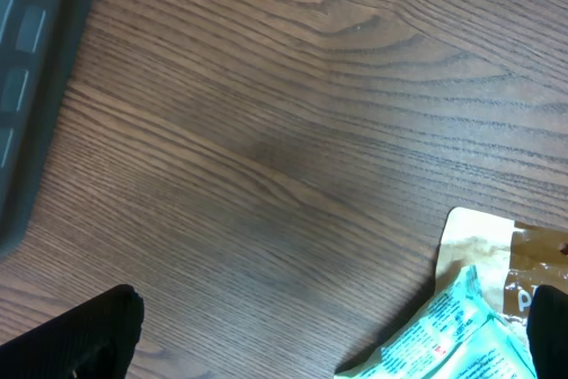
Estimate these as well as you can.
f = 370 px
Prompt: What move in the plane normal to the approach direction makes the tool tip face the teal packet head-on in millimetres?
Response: 79 mm to the right, then 117 mm down

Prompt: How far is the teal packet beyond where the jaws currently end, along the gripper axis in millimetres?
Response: 85 mm

